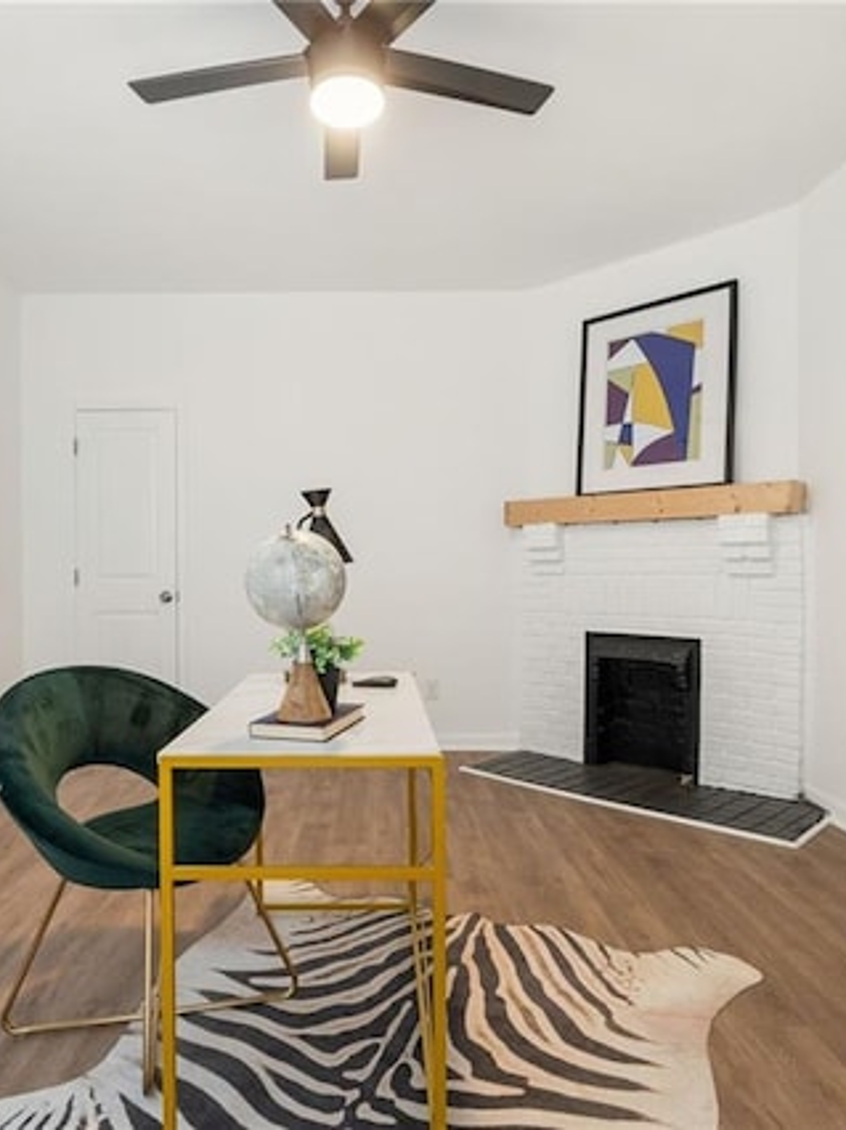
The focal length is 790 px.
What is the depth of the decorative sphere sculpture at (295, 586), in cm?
158.0
